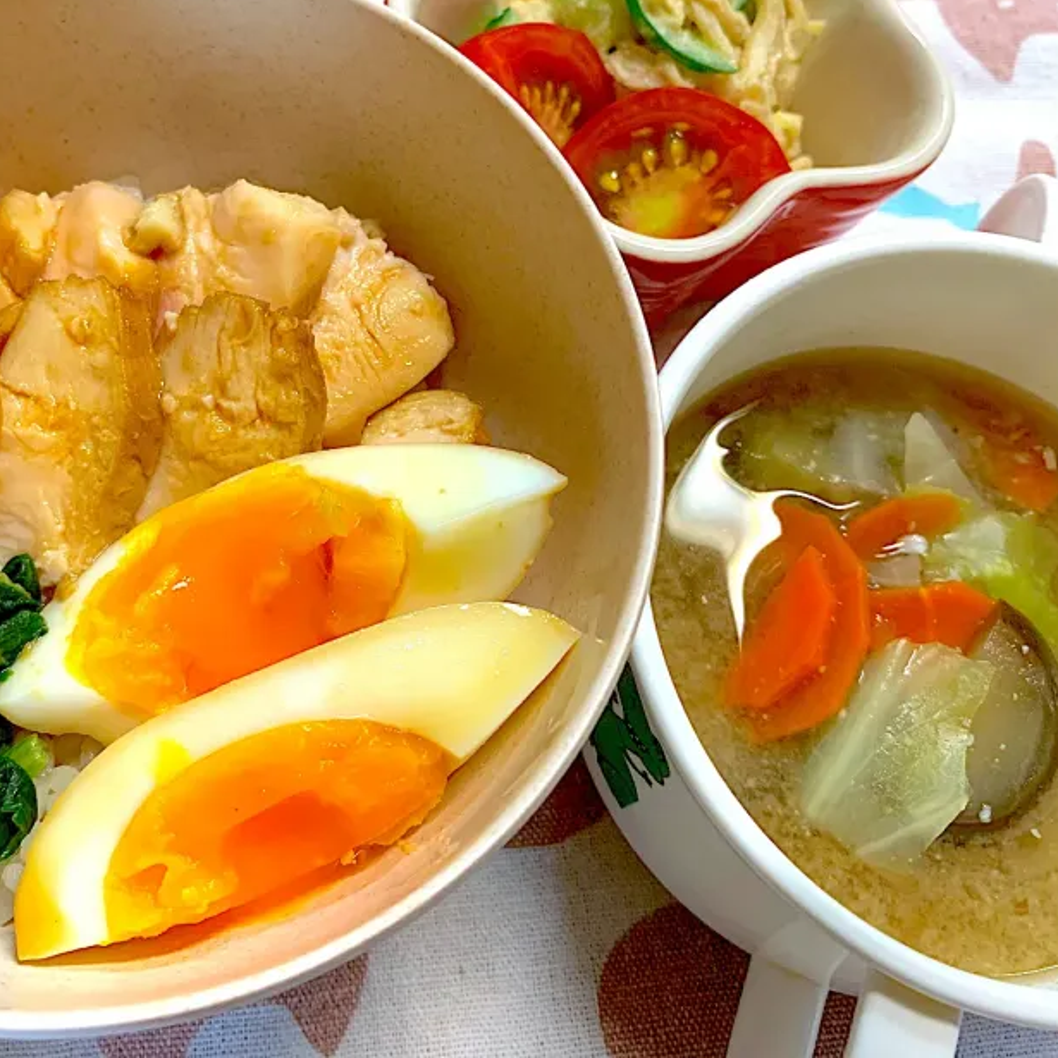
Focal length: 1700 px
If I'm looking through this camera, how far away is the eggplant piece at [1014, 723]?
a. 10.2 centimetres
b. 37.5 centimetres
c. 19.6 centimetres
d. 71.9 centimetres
c
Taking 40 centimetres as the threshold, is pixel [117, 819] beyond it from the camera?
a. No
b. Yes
a
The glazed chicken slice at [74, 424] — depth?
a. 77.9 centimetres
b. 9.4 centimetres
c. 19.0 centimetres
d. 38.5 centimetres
c
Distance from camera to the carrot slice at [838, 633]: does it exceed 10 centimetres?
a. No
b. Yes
b
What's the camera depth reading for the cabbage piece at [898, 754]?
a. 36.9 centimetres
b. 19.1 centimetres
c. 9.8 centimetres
b
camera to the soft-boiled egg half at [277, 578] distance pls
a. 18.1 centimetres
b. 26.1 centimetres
a
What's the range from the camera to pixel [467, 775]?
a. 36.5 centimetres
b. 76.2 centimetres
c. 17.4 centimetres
c
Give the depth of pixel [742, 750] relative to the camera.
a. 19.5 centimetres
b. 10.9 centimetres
a
